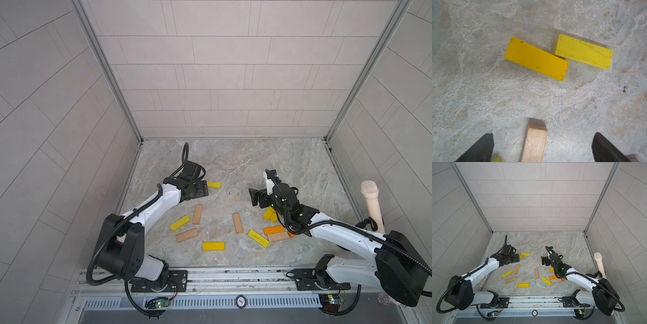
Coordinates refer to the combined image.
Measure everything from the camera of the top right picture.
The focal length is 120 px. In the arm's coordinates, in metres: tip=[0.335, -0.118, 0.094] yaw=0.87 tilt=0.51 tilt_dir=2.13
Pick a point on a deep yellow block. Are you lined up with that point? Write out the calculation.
Deep yellow block: at (536, 58)
Where the gripper would land: (533, 106)
Gap right in the image ≈ 0.003 m
Gap up in the image ≈ 0.064 m
Image right, in the arm's axes = (cos(yaw), sin(yaw)) = (cos(0.87), sin(0.87)) = (0.645, 0.764)
Image up, in the arm's axes = (-sin(yaw), cos(yaw)) = (-0.764, 0.645)
Move = gap right × image right + gap up × image up = 0.003 × (0.645, 0.764) + 0.064 × (-0.764, 0.645) = (-0.047, 0.044) m
Goal = tip + move = (0.335, -0.118) + (-0.047, 0.044) = (0.288, -0.074) m
Distance to move = √((-0.047)² + 0.044²) = 0.064 m
Lined up (within 0.02 m)? 0.064 ≥ 0.02, so no
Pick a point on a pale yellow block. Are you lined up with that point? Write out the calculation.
Pale yellow block: at (583, 51)
Where the gripper would land: (533, 106)
Gap right in the image ≈ 0.072 m
Gap up in the image ≈ 0.073 m
Image right, in the arm's axes = (cos(yaw), sin(yaw)) = (cos(0.87), sin(0.87)) = (0.645, 0.764)
Image up, in the arm's axes = (-sin(yaw), cos(yaw)) = (-0.764, 0.645)
Move = gap right × image right + gap up × image up = 0.072 × (0.645, 0.764) + 0.073 × (-0.764, 0.645) = (-0.009, 0.102) m
Goal = tip + move = (0.335, -0.118) + (-0.009, 0.102) = (0.326, -0.016) m
Distance to move = √((-0.009)² + 0.102²) = 0.102 m
Lined up (within 0.02 m)? 0.102 ≥ 0.02, so no
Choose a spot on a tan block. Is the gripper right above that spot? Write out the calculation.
Tan block: at (533, 147)
Where the gripper would land: (533, 106)
Gap right in the image ≈ -0.001 m
Gap up in the image ≈ -0.050 m
Image right, in the arm's axes = (cos(yaw), sin(yaw)) = (cos(0.87), sin(0.87)) = (0.645, 0.764)
Image up, in the arm's axes = (-sin(yaw), cos(yaw)) = (-0.764, 0.645)
Move = gap right × image right + gap up × image up = -0.001 × (0.645, 0.764) + (-0.050) × (-0.764, 0.645) = (0.038, -0.033) m
Goal = tip + move = (0.335, -0.118) + (0.038, -0.033) = (0.373, -0.151) m
Distance to move = √(0.038² + (-0.033)²) = 0.050 m
Lined up (within 0.02 m)? 0.050 ≥ 0.02, so no
